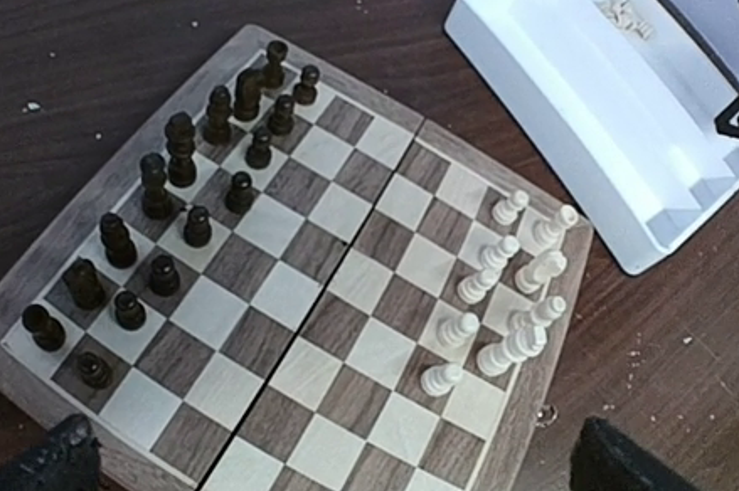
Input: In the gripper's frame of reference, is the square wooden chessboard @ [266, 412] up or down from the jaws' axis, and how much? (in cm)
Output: It's 13 cm down.
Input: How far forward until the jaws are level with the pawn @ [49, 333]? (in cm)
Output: Approx. 12 cm.
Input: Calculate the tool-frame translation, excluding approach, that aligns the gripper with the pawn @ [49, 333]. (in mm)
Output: It's 137 mm left and 85 mm down in the gripper's frame.
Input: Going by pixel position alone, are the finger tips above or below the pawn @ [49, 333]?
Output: The finger tips appear below the pawn @ [49, 333] in the photo.
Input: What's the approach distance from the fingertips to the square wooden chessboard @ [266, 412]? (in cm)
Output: Still 12 cm.
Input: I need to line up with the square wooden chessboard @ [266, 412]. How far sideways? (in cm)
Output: Maybe 3 cm left.
